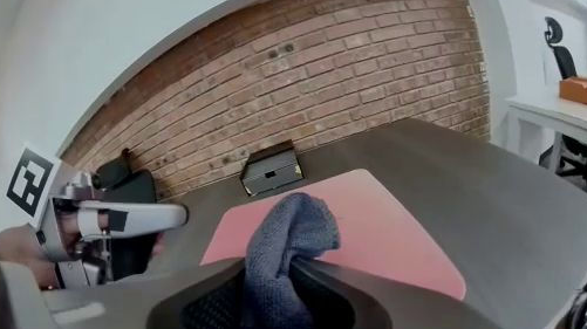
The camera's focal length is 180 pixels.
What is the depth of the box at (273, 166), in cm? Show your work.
Physical span ≈ 20.2 cm
Edge pixels: (240, 178), (296, 159)
Span in pixels = sqrt((296 - 240)^2 + (178 - 159)^2) = 59 px
Distance = focal length * physical span / span in pixels = 180 * 20.2 / 59 = 61.6 cm
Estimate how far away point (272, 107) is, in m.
0.73
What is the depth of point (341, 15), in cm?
55.8
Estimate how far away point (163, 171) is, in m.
0.91
